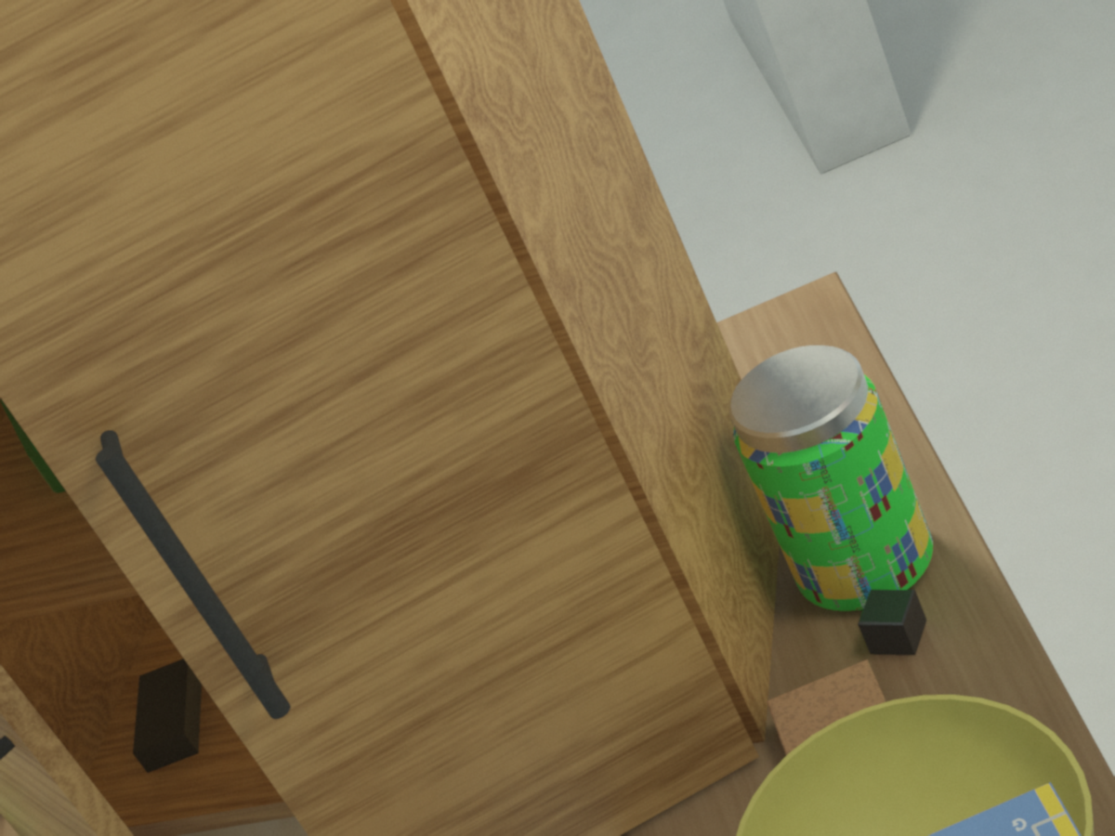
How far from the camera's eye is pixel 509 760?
106.6 centimetres

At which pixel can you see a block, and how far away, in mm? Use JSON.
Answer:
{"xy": [167, 716], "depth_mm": 1300}

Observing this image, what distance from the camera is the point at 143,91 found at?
834 mm

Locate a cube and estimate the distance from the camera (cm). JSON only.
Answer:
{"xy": [892, 622], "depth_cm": 112.8}

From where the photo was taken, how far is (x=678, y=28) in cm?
399.5

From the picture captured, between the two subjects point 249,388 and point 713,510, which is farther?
point 713,510

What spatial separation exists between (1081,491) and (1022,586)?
0.560 feet

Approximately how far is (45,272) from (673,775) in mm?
454

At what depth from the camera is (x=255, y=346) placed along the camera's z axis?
2.970ft

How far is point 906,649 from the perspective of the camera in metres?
1.14

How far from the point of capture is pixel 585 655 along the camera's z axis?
3.440 feet

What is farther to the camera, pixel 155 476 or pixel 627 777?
pixel 627 777

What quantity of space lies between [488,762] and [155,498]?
0.25 meters

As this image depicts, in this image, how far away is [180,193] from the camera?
86.0cm

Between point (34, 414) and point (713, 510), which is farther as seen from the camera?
point (713, 510)

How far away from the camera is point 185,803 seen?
49.61 inches

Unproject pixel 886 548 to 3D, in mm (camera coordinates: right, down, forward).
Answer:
(187, 74, 1153)

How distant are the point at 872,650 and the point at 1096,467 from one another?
1.53 metres

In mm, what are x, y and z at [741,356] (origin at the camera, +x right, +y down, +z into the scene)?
(128, -43, 1422)
